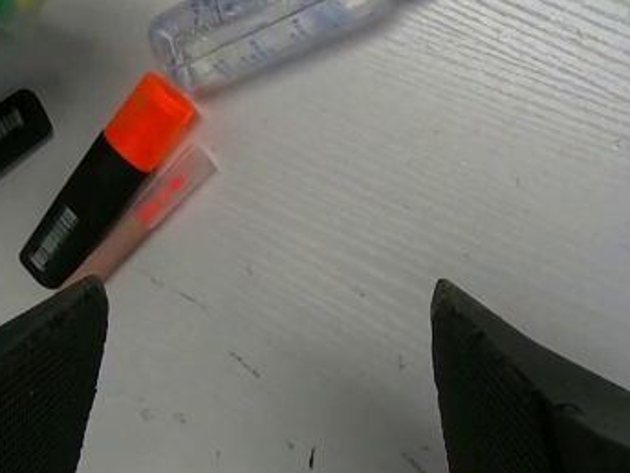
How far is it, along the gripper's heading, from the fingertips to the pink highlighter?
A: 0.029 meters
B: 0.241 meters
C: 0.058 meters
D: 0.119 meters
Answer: D
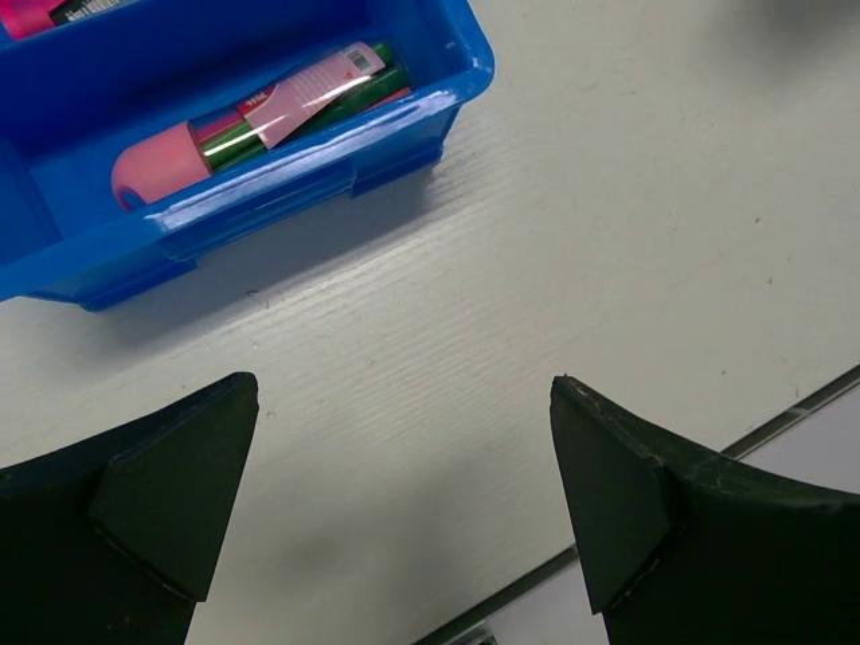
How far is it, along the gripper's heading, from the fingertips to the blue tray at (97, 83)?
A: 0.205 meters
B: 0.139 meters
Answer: B
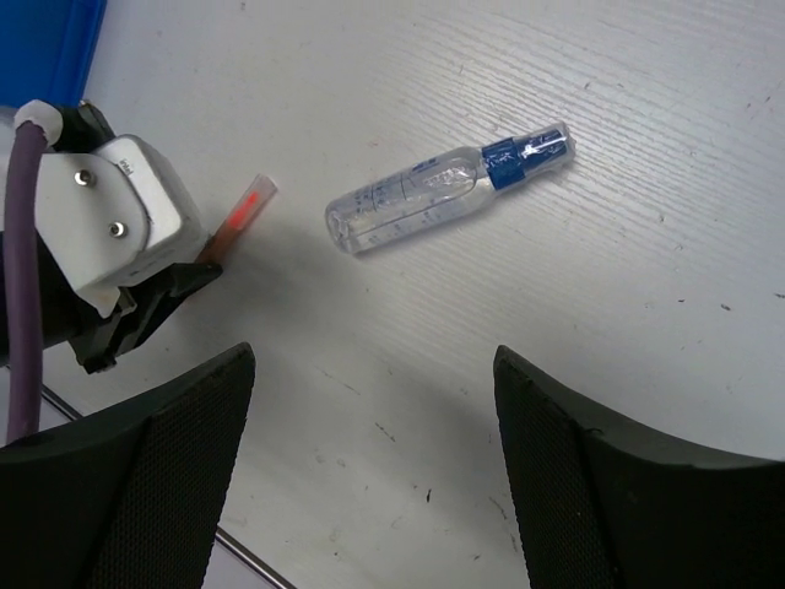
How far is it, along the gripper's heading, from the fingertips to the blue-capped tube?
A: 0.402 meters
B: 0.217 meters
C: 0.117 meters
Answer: C
